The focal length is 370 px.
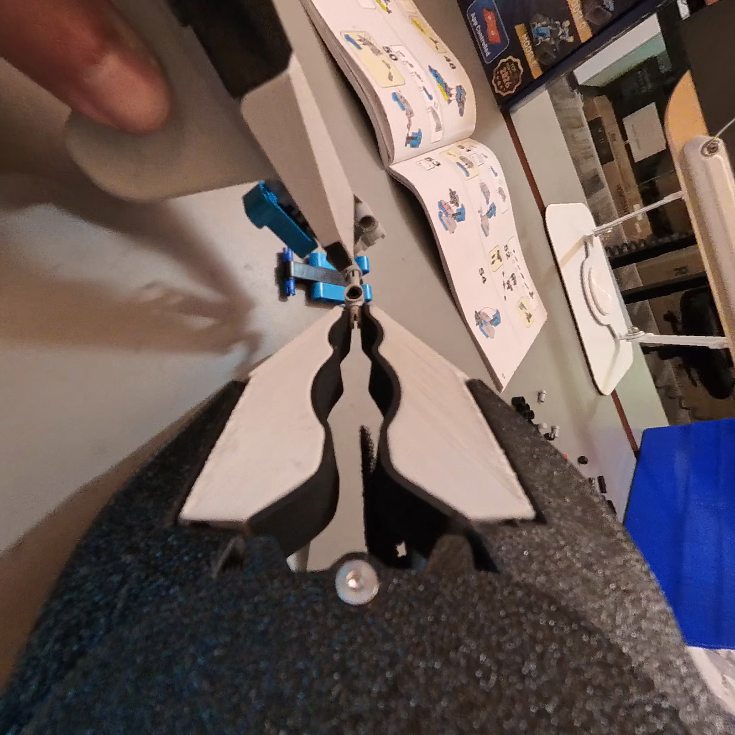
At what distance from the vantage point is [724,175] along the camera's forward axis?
27.9cm

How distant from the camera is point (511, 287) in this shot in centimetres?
32.1

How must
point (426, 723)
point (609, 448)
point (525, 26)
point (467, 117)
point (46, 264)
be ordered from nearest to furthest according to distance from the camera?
point (426, 723)
point (46, 264)
point (467, 117)
point (525, 26)
point (609, 448)

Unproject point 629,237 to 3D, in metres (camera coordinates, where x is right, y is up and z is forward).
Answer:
(2.316, 1.172, 3.251)

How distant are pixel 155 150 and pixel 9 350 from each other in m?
0.079

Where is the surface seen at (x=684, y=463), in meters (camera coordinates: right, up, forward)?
(0.350, -0.104, 0.423)

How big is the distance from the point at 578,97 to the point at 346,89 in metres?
3.922

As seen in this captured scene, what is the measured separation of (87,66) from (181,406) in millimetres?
105

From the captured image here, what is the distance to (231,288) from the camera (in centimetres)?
15.9

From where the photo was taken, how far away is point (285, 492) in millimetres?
69

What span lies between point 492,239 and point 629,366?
12.75 inches

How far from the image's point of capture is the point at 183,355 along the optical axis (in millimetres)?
142

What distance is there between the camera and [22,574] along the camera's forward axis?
0.107m

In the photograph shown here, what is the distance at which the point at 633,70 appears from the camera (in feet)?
10.416

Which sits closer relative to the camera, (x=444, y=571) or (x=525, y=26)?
(x=444, y=571)

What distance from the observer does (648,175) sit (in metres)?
3.386

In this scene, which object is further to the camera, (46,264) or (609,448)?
(609,448)
